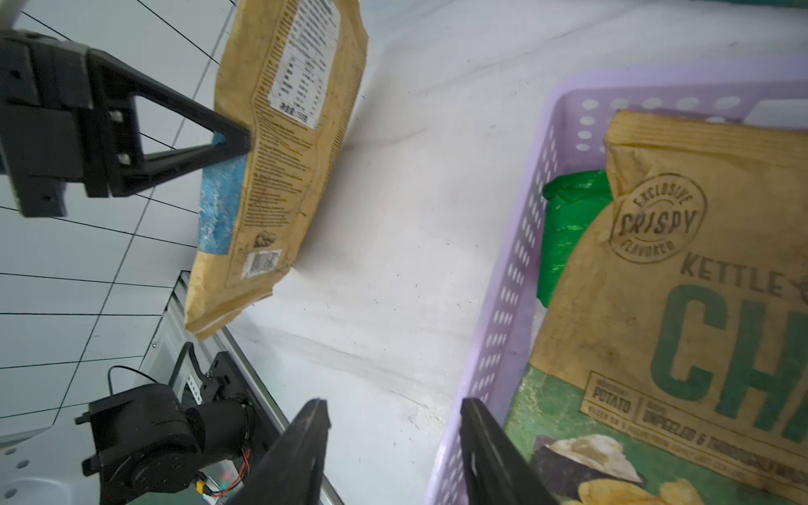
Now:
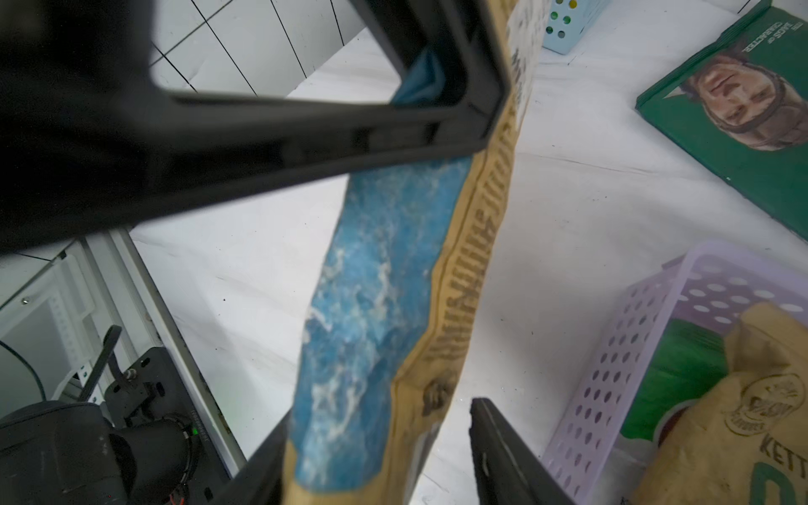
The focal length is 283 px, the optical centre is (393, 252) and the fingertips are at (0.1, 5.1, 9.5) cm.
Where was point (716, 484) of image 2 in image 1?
[620, 320]
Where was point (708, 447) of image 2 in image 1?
[601, 286]
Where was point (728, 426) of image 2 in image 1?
[624, 258]
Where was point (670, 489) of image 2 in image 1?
[555, 335]
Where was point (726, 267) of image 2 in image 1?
[599, 95]
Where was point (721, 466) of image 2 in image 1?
[625, 301]
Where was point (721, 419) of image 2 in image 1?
[606, 252]
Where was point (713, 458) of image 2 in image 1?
[614, 295]
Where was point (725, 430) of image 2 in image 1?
[622, 263]
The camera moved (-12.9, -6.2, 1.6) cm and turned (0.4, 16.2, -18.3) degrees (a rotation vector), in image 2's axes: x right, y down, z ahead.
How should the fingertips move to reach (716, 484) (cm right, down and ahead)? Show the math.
In image 1: (620, 320)
Lens distortion: small
Corrected for the turn = (620, 320) rotated by (-0.4, -16.2, 18.3) degrees = (485, 359)
Shift in x = 485 - 716 = -231 px
Pixels from centre = 485 - 393 = 92 px
Depth = (focal length * move right - pixels from centre * move ahead) / shift = (283 * (-12.9) - 92 * 1.6) / (-231) = (-3650.7 - 147.2) / (-231) = -3797.9 / (-231) = 16.4 cm
Right of the camera ~ 18.8 cm
Down from the camera ~ 12.5 cm
Offset = (right, down, depth) - fingertips = (18.8, 12.5, 16.4) - (0.1, 5.1, 9.5) = (18.7, 7.4, 6.9) cm
Between the fingers? no
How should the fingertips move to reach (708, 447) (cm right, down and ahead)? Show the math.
In image 1: (601, 286)
Lens distortion: small
Corrected for the turn = (601, 286) rotated by (-0.4, -16.2, 18.3) degrees = (480, 327)
Shift in x = 480 - 708 = -228 px
Pixels from centre = 480 - 393 = 87 px
Depth = (focal length * move right - pixels from centre * move ahead) / shift = (283 * (-12.9) - 87 * 1.6) / (-228) = (-3650.7 - 139.2) / (-228) = -3789.9 / (-228) = 16.6 cm
Right of the camera ~ 18.5 cm
Down from the camera ~ 10.7 cm
Offset = (right, down, depth) - fingertips = (18.5, 10.7, 16.6) - (0.1, 5.1, 9.5) = (18.4, 5.6, 7.1) cm
Between the fingers? no
